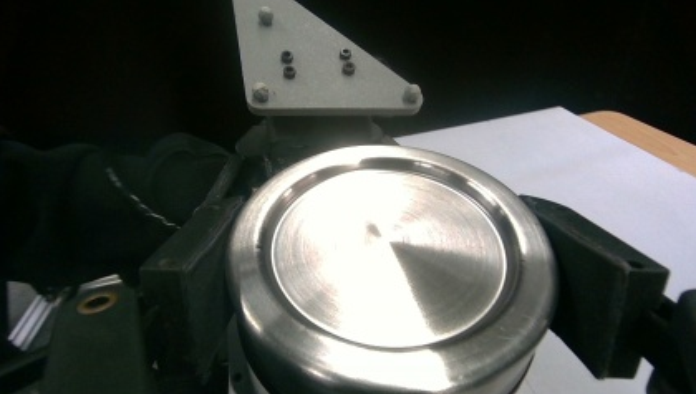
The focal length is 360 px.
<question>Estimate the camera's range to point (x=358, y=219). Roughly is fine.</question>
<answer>around 3 inches</answer>
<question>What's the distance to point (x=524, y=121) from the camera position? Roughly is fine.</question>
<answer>around 21 inches</answer>
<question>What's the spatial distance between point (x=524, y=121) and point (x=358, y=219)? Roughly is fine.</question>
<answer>around 21 inches</answer>
